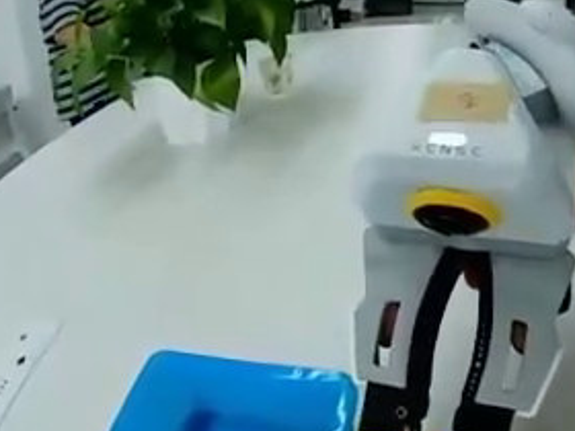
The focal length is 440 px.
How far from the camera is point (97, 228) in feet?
1.68

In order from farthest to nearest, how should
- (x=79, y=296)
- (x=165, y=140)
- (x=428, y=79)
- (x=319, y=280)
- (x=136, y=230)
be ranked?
(x=165, y=140) → (x=136, y=230) → (x=79, y=296) → (x=319, y=280) → (x=428, y=79)

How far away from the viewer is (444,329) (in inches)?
10.65

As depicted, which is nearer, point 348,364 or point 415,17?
point 348,364

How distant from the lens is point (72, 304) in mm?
388

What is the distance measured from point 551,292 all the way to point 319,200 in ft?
1.08

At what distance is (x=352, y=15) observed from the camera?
559.6 cm

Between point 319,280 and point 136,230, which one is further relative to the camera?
point 136,230

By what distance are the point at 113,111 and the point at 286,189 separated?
2.708ft

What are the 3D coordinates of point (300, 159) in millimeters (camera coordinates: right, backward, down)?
(16, -560, -73)

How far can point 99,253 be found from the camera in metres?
0.46

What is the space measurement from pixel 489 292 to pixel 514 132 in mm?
75

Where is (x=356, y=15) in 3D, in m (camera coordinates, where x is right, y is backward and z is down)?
(0.817, -5.589, -2.811)

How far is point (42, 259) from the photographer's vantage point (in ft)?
1.58

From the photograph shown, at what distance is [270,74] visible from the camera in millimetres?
782

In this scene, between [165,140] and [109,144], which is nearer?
[165,140]

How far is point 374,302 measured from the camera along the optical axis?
6.75 inches

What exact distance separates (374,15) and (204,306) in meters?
6.06

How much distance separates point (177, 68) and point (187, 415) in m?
0.44

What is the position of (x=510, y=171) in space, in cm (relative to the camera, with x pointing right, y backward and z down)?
(5.6, -9.9, -1.2)

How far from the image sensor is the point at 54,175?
0.76m

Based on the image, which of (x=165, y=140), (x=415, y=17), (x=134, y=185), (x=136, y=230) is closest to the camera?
(x=136, y=230)

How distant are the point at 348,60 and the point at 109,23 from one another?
67.1 cm
